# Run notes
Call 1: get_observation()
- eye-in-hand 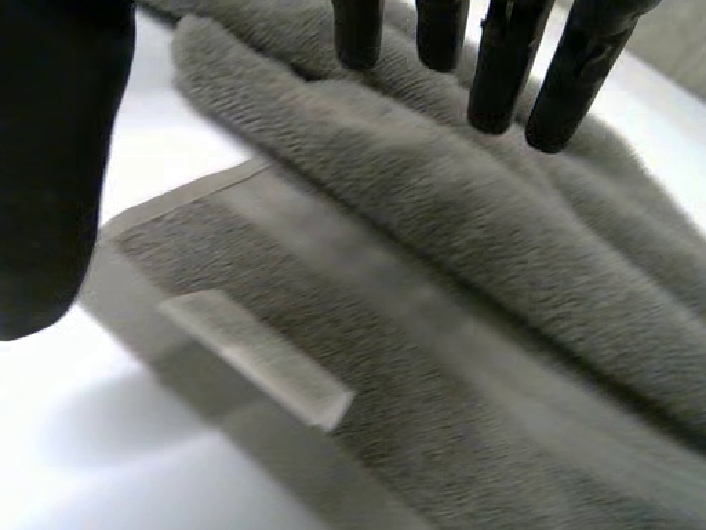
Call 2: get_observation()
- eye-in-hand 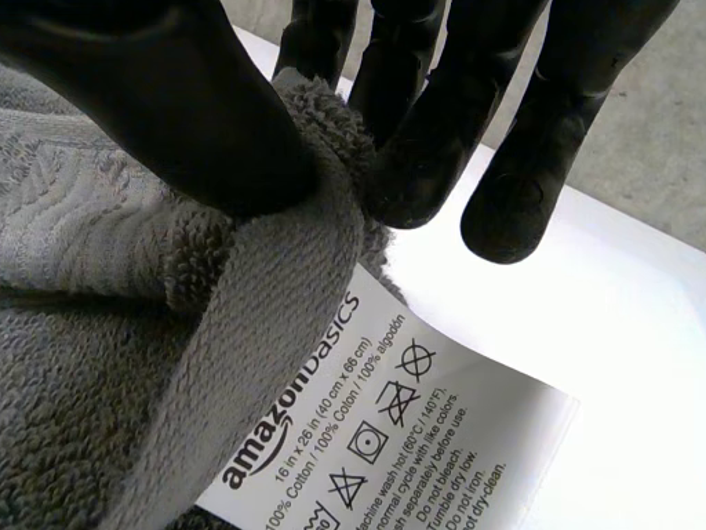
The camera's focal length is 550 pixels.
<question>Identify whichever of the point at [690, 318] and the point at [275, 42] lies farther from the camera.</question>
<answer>The point at [275, 42].</answer>
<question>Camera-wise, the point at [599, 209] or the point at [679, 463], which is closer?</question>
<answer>The point at [679, 463].</answer>
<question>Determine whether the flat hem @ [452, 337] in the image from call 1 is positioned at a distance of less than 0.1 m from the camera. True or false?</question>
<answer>False.</answer>
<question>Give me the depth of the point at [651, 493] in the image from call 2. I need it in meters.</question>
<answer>0.207 m.</answer>
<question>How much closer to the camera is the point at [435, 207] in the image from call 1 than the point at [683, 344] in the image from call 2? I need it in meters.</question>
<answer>0.089 m.</answer>
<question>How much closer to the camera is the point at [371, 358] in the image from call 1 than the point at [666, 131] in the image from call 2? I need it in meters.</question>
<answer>0.367 m.</answer>
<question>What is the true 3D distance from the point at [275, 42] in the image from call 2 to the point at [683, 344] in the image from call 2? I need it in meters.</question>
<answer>0.561 m.</answer>
